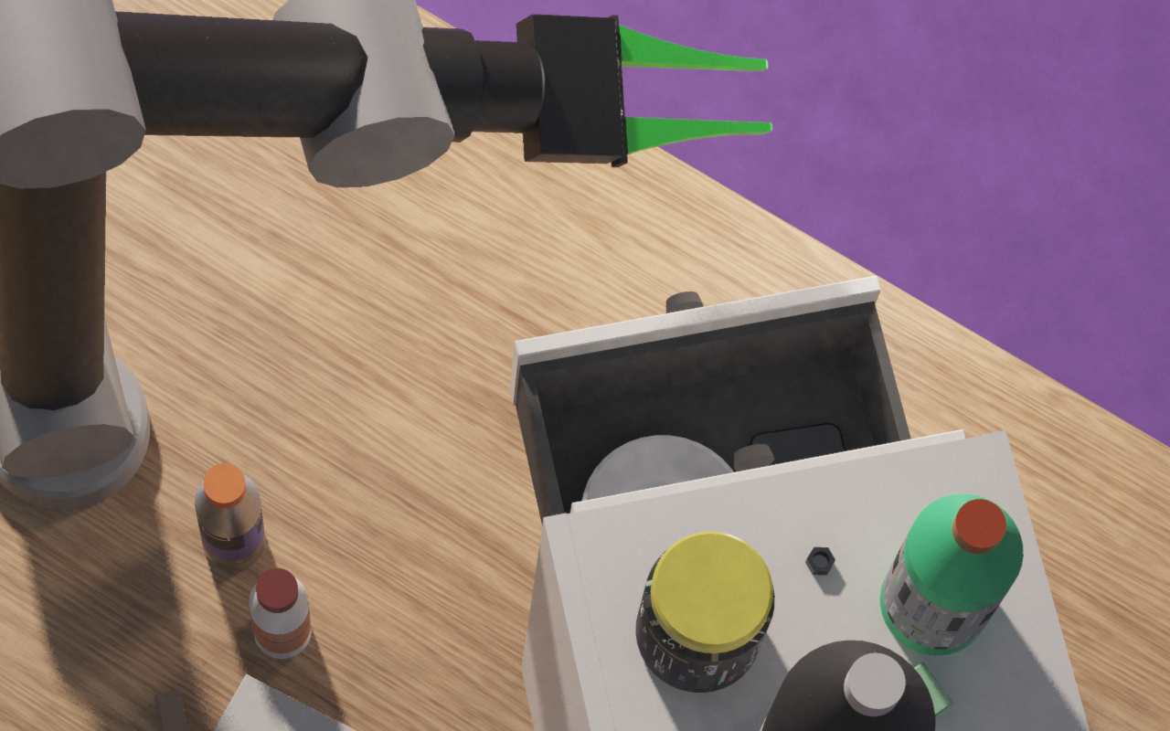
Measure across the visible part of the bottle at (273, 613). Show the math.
Real size ~ 4.3 cm
Edges: (250, 616), (309, 610)
Size in pixels = sqrt((309 - 250)**2 + (616 - 610)**2) = 59 px
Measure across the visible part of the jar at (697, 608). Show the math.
Real size ~ 7.8 cm
Edges: (644, 587), (764, 636)
Size in pixels = sqrt((764 - 644)**2 + (636 - 587)**2) = 130 px
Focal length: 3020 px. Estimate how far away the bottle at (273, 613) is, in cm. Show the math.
Depth = focal length * real size / size in pixels = 3020 * 4.3 / 59 = 220.1 cm
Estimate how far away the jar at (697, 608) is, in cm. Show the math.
Depth = focal length * real size / size in pixels = 3020 * 7.8 / 130 = 181.2 cm
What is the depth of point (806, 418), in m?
2.205
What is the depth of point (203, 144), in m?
2.403
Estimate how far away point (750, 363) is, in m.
2.197
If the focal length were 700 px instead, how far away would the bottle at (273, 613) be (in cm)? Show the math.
Depth = focal length * real size / size in pixels = 700 * 4.3 / 59 = 51.0 cm
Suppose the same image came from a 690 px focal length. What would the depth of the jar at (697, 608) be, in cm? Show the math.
Depth = focal length * real size / size in pixels = 690 * 7.8 / 130 = 41.4 cm
